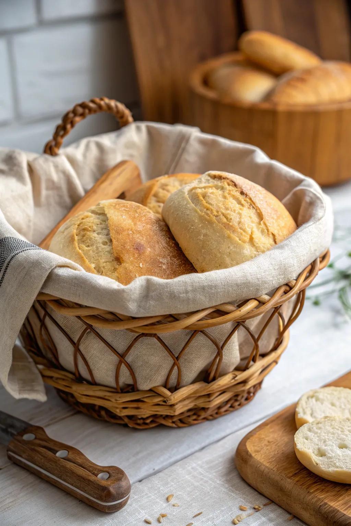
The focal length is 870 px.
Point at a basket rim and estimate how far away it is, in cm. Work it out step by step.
Position in the image: (187, 317)
Edges: (42, 307), (326, 264)
Span in the image = sqrt((326 - 42)**2 + (307 - 264)**2) = 287 px
Real span ~ 21.8 cm
Depth = focal length * real span / span in the image = 870 * 21.8 / 287 = 66.1 cm
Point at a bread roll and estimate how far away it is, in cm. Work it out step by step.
Position in the image: (120, 242)
Edges: (57, 231), (192, 265)
Span in the image = sqrt((192 - 57)**2 + (265 - 231)**2) = 139 px
Real span ~ 11.7 cm
Depth = focal length * real span / span in the image = 870 * 11.7 / 139 = 73.2 cm
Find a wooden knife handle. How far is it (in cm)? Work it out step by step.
Position in the image: (70, 470)
Edges: (12, 439), (127, 500)
Span in the image = sqrt((127 - 12)**2 + (500 - 439)**2) = 130 px
Real span ~ 10.2 cm
Depth = focal length * real span / span in the image = 870 * 10.2 / 130 = 68.3 cm
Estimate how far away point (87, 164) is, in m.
0.91
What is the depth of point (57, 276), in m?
0.67
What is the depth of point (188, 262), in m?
0.74
